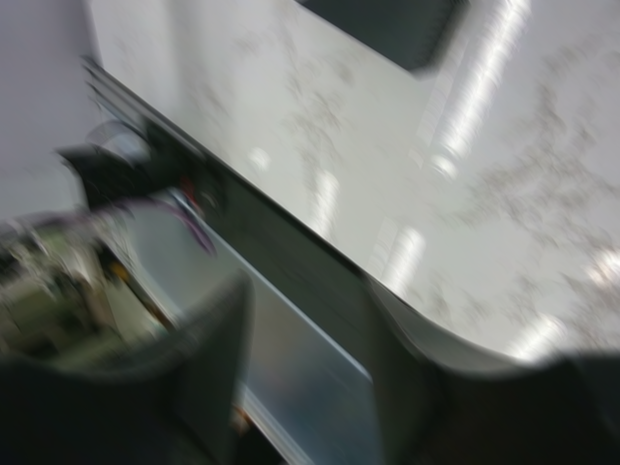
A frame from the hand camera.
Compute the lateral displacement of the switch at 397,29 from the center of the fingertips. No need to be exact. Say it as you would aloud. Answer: Right by fifty-seven millimetres.
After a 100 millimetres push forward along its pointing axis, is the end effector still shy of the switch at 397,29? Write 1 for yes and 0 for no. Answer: 1
